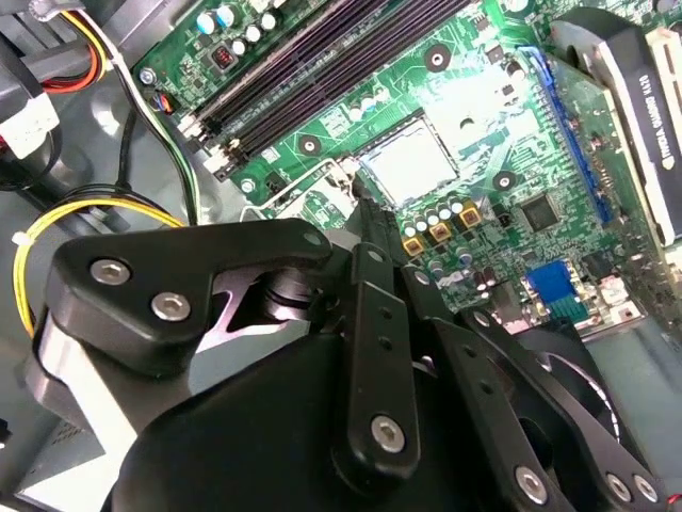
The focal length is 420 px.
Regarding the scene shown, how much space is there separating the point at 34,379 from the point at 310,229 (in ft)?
0.229

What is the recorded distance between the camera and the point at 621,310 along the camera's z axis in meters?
0.236

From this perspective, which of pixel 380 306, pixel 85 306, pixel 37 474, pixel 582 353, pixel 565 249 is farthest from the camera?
pixel 565 249

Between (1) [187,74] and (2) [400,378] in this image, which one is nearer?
(2) [400,378]

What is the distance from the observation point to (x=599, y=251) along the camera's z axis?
0.247 meters

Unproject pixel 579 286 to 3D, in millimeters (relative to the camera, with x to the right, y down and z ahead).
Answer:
(145, 20, 254)

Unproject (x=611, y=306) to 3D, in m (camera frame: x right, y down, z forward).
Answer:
(0.154, 0.030, 0.238)

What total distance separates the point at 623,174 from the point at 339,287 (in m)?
0.118

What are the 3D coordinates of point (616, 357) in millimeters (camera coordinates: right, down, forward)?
(144, 54, 217)

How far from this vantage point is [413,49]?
19.1 centimetres

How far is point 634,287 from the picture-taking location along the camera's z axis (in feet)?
0.759

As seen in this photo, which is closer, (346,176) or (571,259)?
(346,176)

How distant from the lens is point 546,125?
207mm

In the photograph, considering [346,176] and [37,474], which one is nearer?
[37,474]

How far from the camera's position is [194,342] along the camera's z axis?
0.071 m

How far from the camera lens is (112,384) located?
6.7 cm

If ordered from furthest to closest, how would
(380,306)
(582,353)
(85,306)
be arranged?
1. (582,353)
2. (380,306)
3. (85,306)

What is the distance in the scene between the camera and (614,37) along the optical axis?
0.409 ft

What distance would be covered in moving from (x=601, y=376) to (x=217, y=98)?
0.723ft

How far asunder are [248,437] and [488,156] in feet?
0.650

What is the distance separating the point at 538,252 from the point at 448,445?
20.6 centimetres

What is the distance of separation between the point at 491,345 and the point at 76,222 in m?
0.266

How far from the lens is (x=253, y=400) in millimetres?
66
